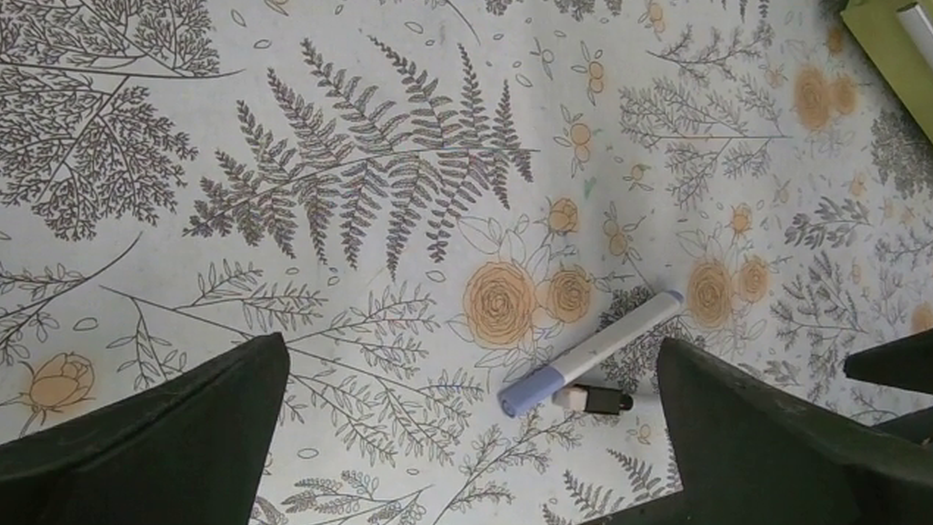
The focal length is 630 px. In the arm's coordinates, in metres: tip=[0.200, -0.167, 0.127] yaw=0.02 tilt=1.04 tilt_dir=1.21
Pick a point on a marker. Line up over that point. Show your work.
Marker: at (578, 361)
Spot straight below the gripper: (315, 333)
Gap right in the image ~ 0.126 m
Gap up in the image ~ -0.017 m
Image right, in the arm's axes = (cos(yaw), sin(yaw)) = (cos(0.02), sin(0.02)) = (1.000, 0.020)
Image up, in the arm's axes = (-sin(yaw), cos(yaw)) = (-0.020, 1.000)
Move = gap right * image right + gap up * image up = 0.126 * (1.000, 0.020) + (-0.017) * (-0.020, 1.000) = (0.126, -0.014) m
Goal = tip + move = (0.200, -0.167) + (0.126, -0.014) = (0.326, -0.181) m
Length of the move = sqrt(0.126**2 + (-0.014)**2) = 0.127 m
Lined up before the move (within 0.02 m)? 0.127 >= 0.02, so no
